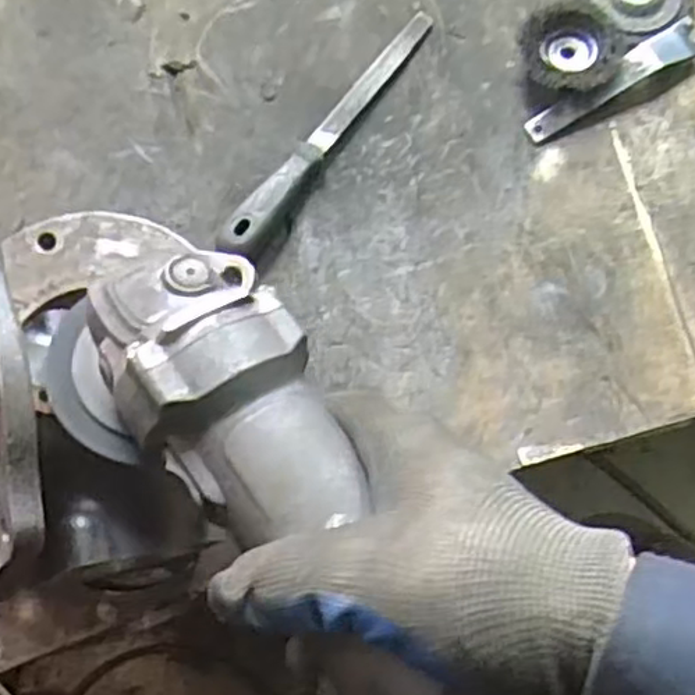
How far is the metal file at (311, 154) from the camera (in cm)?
65.4
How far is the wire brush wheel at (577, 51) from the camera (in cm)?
68.3
